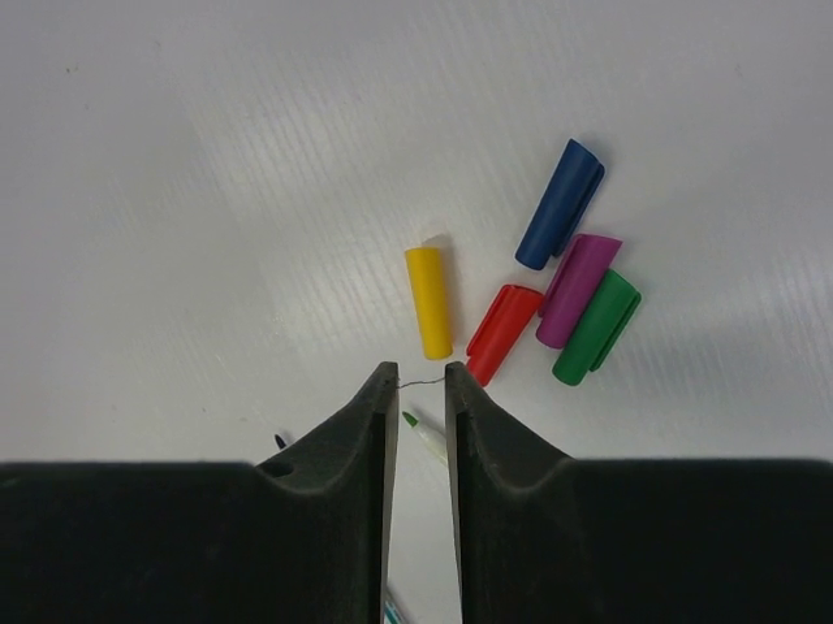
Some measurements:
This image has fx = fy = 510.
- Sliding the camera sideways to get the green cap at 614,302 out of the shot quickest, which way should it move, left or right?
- Left.
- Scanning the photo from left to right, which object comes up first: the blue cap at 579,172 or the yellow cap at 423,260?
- The yellow cap.
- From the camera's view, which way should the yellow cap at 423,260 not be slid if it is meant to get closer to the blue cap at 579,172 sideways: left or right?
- Left.
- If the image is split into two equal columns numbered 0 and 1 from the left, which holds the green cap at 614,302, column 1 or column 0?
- Column 1.
